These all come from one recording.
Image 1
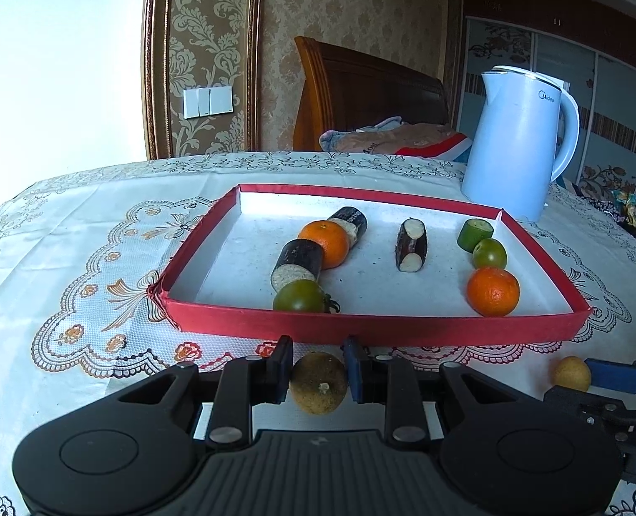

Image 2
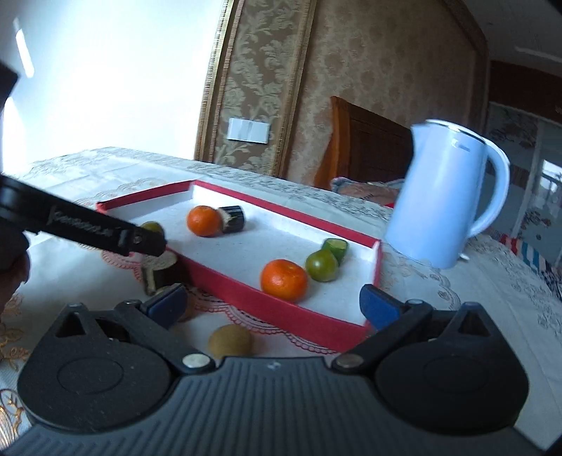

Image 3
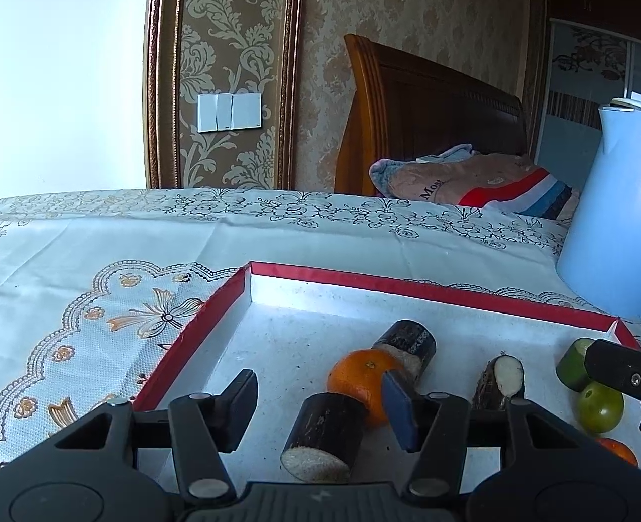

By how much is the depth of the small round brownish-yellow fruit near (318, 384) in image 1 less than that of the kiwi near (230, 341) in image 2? 1.5 inches
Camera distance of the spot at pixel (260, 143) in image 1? 44.6 inches
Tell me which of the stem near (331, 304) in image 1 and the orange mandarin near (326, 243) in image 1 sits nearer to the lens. the stem
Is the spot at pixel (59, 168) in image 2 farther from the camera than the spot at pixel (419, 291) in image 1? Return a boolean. true
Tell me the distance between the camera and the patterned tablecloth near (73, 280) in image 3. 11.6 inches
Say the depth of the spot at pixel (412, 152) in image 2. 62.8 inches
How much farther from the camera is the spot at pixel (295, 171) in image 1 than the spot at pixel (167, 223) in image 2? 5.9 inches
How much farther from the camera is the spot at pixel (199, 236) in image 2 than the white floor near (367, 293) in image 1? 3.4 inches
